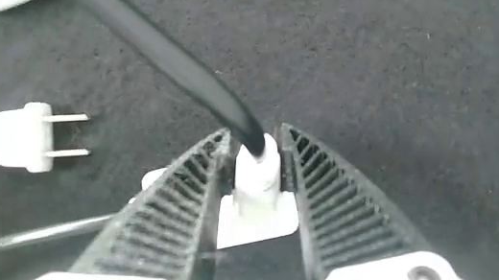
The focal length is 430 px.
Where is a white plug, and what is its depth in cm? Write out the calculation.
Pixel: (19, 135)
Edges: (37, 103), (37, 172)
Size in the image = 172 - 103 = 69 px
Real size: about 2.4 cm
Distance from the camera = focal length * real size / size in the image = 430 * 2.4 / 69 = 15.0 cm
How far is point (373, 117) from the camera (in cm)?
16.7
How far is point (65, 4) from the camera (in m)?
0.168
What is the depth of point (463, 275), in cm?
16.1
